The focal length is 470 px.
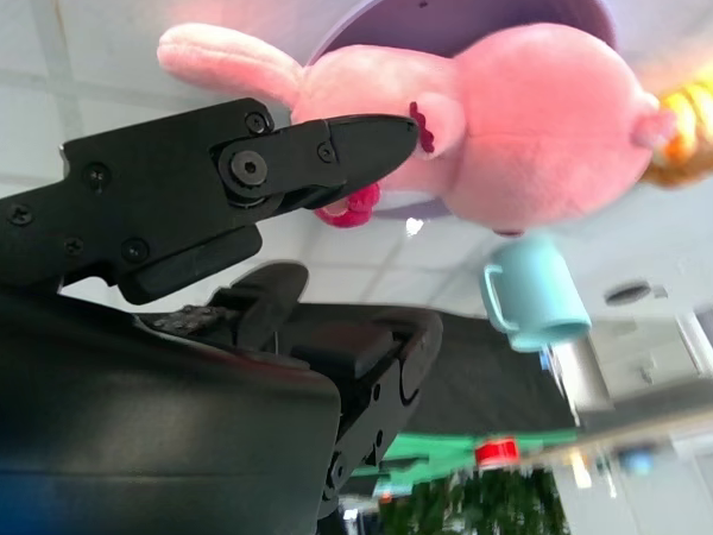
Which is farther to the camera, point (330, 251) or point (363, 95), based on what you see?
point (330, 251)

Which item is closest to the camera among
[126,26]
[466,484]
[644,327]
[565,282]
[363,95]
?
[363,95]

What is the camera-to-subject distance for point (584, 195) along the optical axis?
22.8 centimetres

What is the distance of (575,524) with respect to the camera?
2.423 meters

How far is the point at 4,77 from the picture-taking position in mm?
252

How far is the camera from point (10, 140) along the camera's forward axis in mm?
287

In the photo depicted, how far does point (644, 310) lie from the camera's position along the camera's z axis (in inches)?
28.77

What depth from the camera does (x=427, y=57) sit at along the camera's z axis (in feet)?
0.750

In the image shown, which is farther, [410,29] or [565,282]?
[565,282]

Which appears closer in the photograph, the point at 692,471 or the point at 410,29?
the point at 410,29

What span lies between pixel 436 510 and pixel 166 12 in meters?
4.514

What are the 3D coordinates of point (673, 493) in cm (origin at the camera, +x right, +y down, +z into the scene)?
(137.6, 98.5, 200.1)

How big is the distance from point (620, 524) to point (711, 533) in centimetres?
40.1

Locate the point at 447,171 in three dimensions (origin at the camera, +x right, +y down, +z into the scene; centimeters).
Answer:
(4.4, -4.7, 23.0)

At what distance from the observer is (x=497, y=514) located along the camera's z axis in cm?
391.7

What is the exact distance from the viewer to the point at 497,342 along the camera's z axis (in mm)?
1088

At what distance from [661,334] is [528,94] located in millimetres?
1984

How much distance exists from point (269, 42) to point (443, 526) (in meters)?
4.500

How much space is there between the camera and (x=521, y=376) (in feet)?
3.530

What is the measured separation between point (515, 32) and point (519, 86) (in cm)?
3.4

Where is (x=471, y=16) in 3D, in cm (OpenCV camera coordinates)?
(6.1, -13.3, 25.0)

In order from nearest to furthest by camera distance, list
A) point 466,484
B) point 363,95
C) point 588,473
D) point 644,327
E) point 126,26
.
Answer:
point 363,95 → point 126,26 → point 644,327 → point 588,473 → point 466,484

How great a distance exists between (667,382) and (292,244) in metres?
1.920
